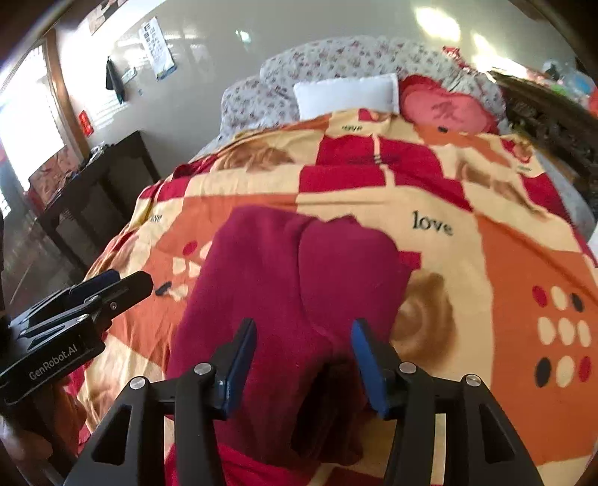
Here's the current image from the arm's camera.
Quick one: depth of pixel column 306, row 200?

325 mm

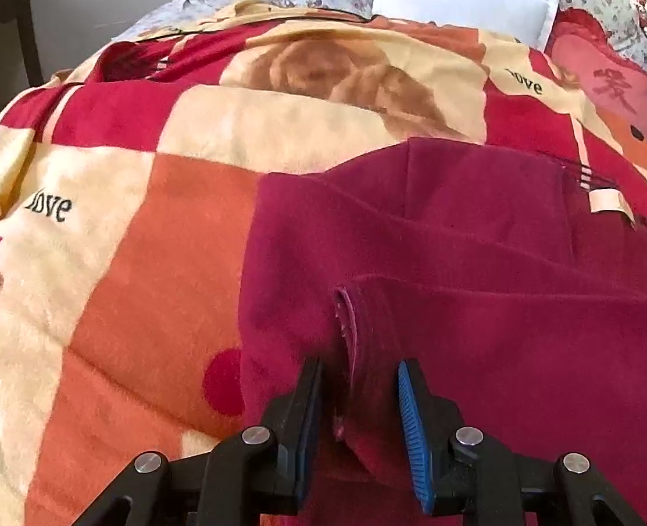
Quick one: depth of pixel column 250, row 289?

155 mm

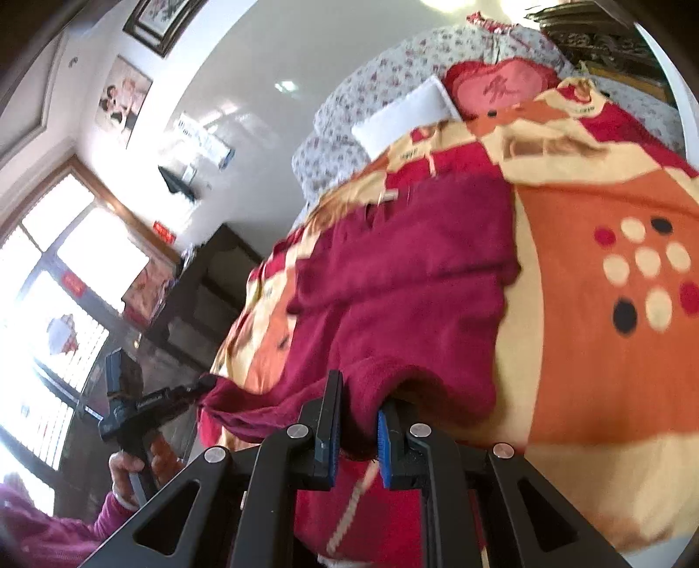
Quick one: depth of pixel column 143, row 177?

1577 mm

